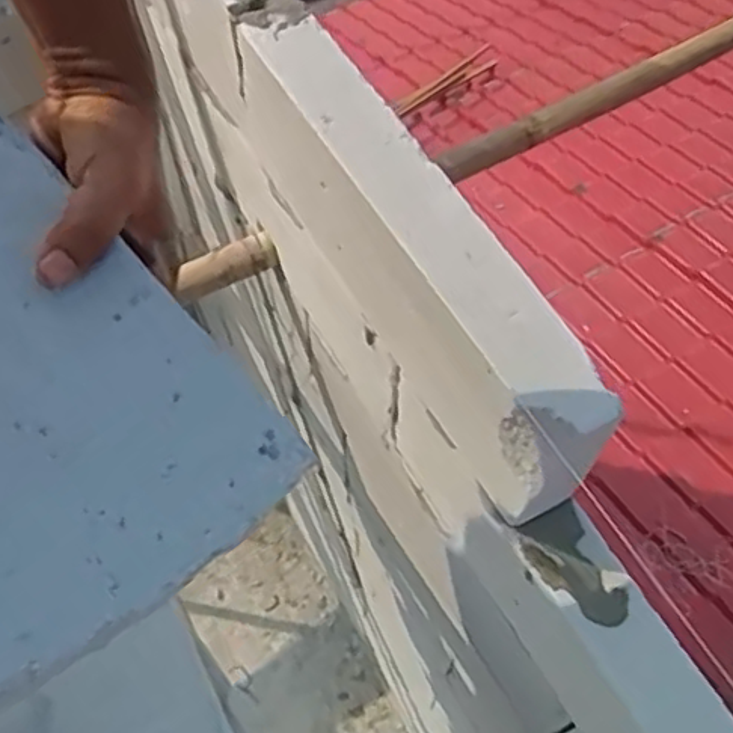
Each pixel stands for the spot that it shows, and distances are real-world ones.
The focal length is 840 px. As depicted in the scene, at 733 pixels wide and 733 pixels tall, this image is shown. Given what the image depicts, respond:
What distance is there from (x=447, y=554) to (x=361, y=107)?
1.789 ft

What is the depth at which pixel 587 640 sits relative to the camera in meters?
0.752

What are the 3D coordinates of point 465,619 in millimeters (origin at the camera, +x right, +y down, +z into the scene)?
(130, 332, 1103)

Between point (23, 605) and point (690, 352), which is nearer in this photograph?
point (23, 605)

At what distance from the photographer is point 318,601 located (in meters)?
2.427

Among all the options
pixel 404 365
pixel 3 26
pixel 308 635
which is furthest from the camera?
pixel 308 635

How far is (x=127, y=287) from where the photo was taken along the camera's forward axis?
402 millimetres

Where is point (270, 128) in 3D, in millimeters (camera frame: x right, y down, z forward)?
(-100, -249, 888)

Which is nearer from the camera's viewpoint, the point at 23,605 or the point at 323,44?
the point at 23,605

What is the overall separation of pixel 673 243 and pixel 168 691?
2540 millimetres

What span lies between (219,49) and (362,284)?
1.086 ft

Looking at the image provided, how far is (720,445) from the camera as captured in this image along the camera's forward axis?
2.246 m

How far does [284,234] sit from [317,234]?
5.47 inches

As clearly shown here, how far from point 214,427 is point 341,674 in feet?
6.936

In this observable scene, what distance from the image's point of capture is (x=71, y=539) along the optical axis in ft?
1.176

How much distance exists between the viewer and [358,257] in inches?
32.34

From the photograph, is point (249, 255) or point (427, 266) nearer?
point (427, 266)

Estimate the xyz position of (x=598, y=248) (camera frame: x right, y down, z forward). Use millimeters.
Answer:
(777, -397, 2810)

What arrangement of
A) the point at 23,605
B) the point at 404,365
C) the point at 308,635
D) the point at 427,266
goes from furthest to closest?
the point at 308,635 > the point at 404,365 > the point at 427,266 > the point at 23,605

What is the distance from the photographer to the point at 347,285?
894 mm

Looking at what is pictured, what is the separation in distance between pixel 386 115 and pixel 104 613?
54.8 cm

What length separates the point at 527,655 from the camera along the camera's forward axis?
3.022 ft

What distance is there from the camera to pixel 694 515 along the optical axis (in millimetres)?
2120
